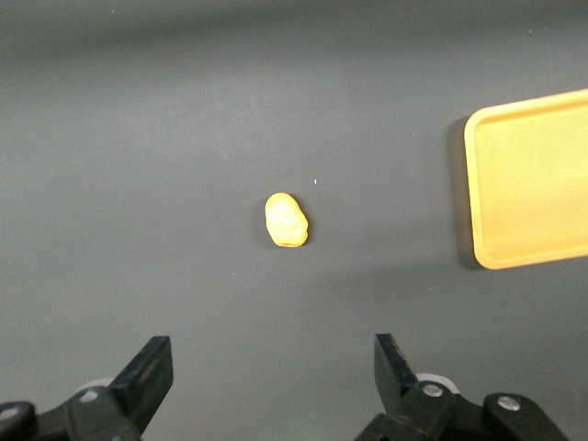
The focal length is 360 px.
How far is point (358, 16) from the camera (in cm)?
55.2
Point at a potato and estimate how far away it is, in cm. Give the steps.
Pixel: (287, 221)
Edges: (287, 193), (287, 247)
Apparent size = 247 - 193 = 54 px
True size ≈ 9.1 cm
Depth = focal length * true size / apparent size = 360 * 9.1 / 54 = 60.7 cm
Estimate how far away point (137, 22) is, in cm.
56.5
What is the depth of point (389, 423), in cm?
8.5
